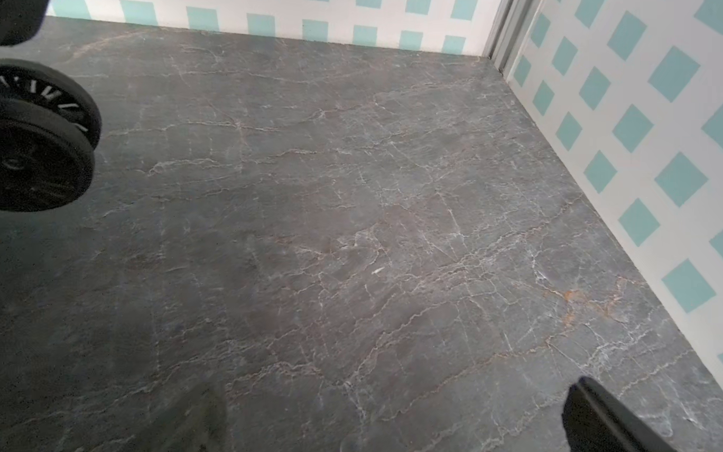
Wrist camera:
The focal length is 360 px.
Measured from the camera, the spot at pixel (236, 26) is 40.6 cm away.
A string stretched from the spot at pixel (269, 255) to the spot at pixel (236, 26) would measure 30.4 cm.
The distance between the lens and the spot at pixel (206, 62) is 34.2 cm.
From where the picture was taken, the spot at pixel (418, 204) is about 26.3 cm away.
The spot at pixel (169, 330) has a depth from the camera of 18.8 cm.
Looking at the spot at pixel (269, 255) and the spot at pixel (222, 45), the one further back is the spot at pixel (222, 45).
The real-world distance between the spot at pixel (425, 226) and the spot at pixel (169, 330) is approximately 16.1 cm.
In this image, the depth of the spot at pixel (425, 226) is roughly 25.1 cm.
